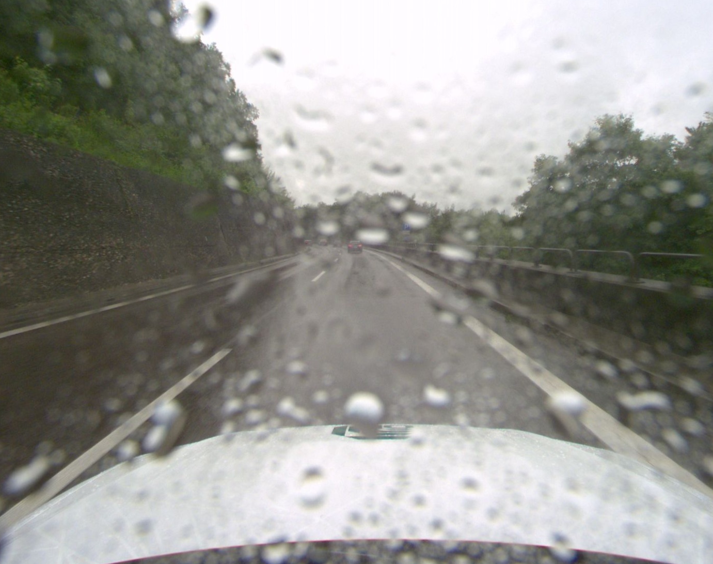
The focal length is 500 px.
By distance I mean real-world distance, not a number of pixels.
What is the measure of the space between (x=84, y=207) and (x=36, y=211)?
226 centimetres

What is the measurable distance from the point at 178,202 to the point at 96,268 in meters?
8.82

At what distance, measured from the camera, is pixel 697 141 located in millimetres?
31704

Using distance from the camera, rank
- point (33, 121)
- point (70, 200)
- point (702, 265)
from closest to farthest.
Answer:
point (70, 200) < point (33, 121) < point (702, 265)

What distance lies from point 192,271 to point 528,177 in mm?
22732

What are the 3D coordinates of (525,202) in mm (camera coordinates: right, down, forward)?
(11509, -5393, 33579)

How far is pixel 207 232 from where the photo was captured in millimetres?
25761

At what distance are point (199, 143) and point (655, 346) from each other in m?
37.5

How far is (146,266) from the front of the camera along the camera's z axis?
17870 mm

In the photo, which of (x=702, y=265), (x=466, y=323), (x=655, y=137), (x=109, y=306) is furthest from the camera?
(x=655, y=137)

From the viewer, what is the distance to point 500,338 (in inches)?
296

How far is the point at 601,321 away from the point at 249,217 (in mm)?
32312

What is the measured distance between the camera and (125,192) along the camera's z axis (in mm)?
17136

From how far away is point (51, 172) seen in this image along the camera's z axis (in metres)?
13.4

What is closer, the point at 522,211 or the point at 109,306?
the point at 109,306

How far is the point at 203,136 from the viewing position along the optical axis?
5949 cm

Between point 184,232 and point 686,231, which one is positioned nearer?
point 184,232

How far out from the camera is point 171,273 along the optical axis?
19557mm

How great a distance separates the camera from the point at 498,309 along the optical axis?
10268 millimetres

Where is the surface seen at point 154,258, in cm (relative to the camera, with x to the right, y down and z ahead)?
(-729, -88, 1822)

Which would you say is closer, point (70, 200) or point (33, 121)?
point (70, 200)

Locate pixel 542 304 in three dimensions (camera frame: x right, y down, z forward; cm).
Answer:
(360, 41, 972)

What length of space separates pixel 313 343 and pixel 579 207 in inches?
1019
